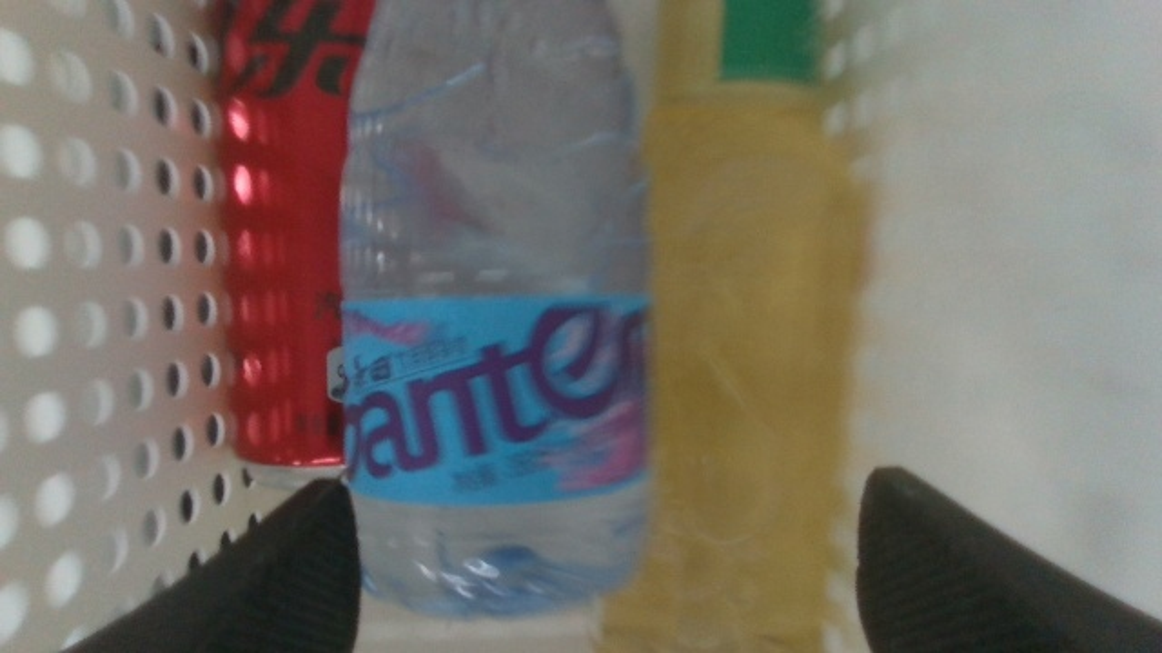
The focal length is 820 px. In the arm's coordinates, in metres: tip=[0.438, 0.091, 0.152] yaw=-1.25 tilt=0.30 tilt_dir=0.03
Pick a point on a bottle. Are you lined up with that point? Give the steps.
Bottle: at (502, 354)
Spot straight below the gripper: (585, 470)
Error right in the picture ≈ -0.015 m
Error up in the picture ≈ 0.024 m
Picture right, in the arm's axes = (cos(yaw), sin(yaw)) = (cos(-1.25), sin(-1.25)) = (0.315, -0.949)
Picture up, in the arm's axes = (-sin(yaw), cos(yaw)) = (0.949, 0.315)
Move = error right · picture right + error up · picture up = -0.015 · (0.315, -0.949) + 0.024 · (0.949, 0.315) = (0.018, 0.022) m
Target = tip + move = (0.438, 0.091) + (0.018, 0.022) = (0.456, 0.113) m
Distance to move = √(0.018² + 0.022²) = 0.028 m
Lined up (within 0.02 m)? 0.028 ≥ 0.02, so no
